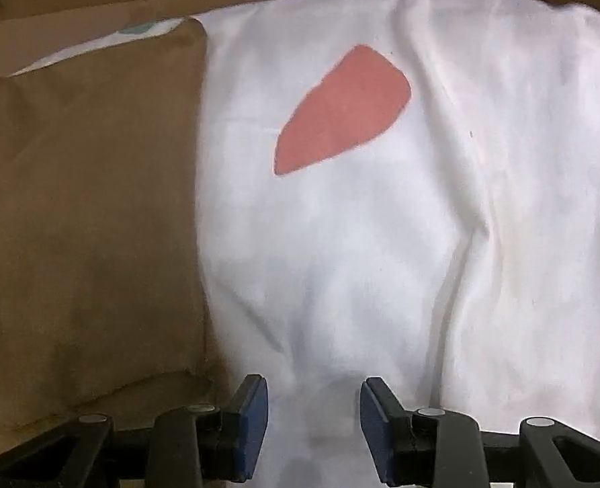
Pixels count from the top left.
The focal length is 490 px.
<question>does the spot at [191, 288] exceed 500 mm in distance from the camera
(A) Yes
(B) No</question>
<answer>(B) No</answer>
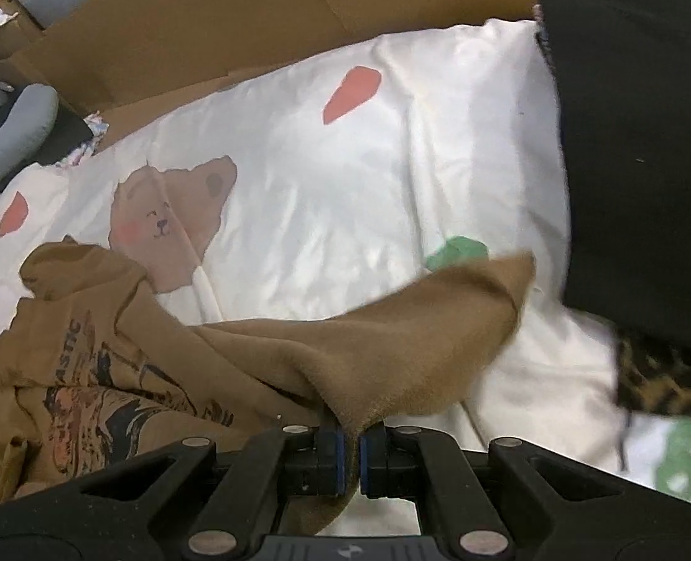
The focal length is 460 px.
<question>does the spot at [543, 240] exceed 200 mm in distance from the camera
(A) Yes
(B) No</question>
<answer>(A) Yes</answer>
